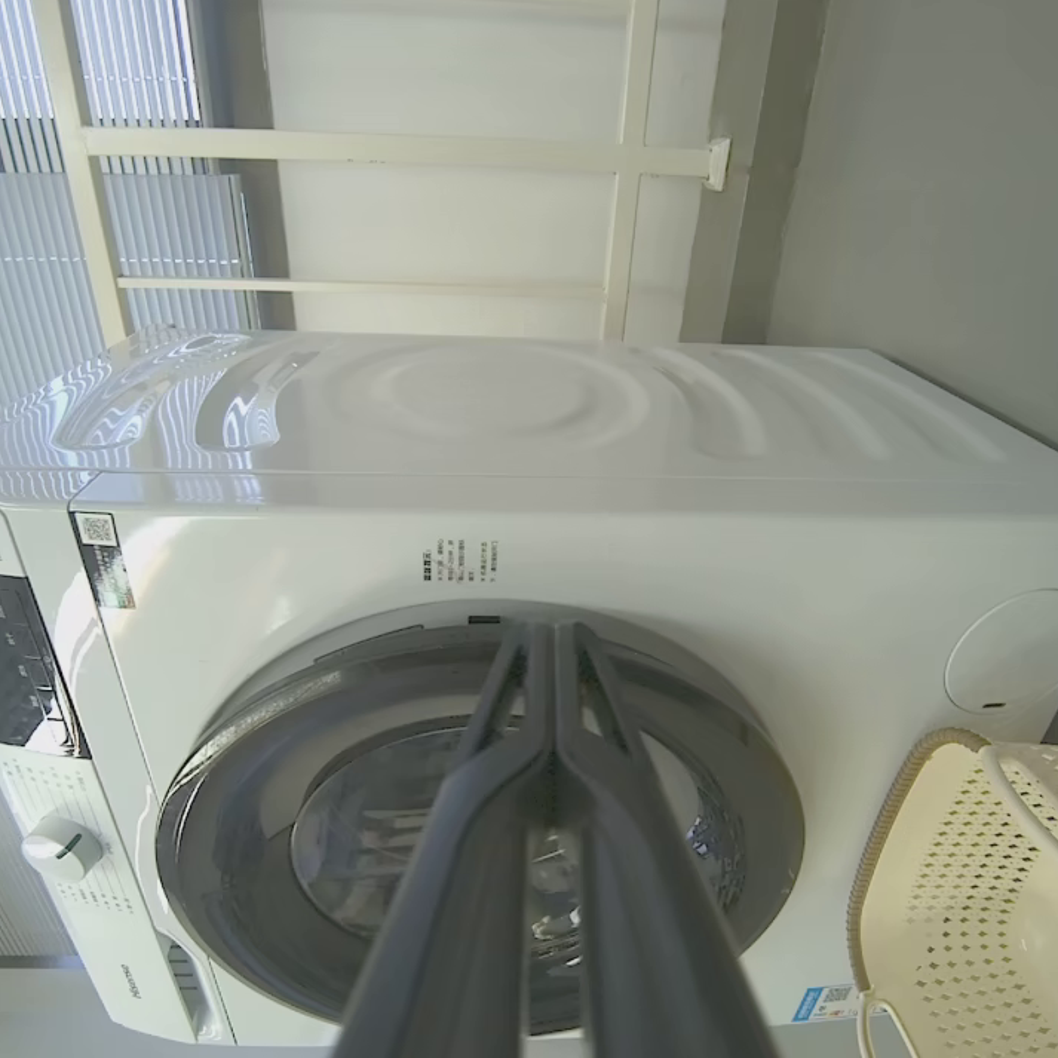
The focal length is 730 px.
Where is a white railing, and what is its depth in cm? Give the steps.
Location: (621, 158)
Opposite edges: (64, 166), (727, 166)
Size in pixels = 727 - 64 = 663 px
True size ~ 95.3 cm
Distance from the camera = focal length * true size / size in pixels = 730 * 95.3 / 663 = 104.9 cm
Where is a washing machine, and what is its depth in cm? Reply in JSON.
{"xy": [230, 548], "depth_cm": 41.8}
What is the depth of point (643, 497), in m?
0.43
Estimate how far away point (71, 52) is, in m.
0.94
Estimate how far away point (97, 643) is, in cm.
44.8
